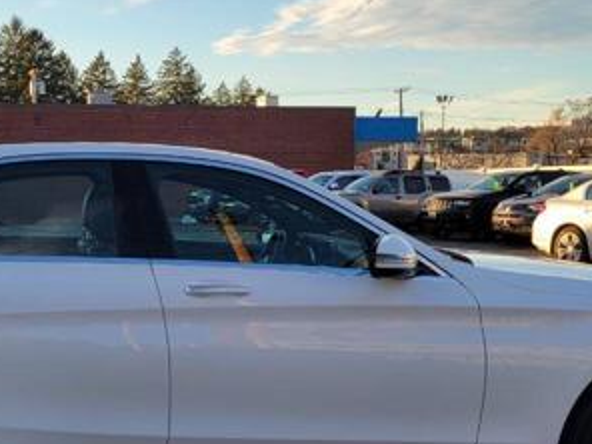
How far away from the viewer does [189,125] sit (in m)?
37.5

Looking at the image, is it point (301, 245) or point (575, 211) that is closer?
point (301, 245)

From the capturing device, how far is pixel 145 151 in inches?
152

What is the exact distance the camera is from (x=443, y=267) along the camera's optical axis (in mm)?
3908

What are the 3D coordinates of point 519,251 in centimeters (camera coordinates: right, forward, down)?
(428, 1876, 57)

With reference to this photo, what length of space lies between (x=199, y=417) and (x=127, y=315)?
49 cm

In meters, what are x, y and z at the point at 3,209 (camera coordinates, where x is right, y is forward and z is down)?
(-1.16, 3.60, -0.05)

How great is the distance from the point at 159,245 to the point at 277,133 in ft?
116

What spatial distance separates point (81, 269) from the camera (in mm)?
3521

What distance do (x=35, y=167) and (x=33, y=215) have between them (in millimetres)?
215

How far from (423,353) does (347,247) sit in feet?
1.69

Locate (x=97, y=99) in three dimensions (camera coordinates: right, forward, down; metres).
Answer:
(-8.44, 38.90, -5.23)

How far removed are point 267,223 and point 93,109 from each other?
34364mm

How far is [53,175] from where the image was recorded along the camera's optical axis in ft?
12.2

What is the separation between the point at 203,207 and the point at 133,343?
25.5 inches

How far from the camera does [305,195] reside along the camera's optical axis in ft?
12.7

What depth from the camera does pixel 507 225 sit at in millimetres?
19380

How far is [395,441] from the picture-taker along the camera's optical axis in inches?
148

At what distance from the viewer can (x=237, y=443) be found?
360 cm
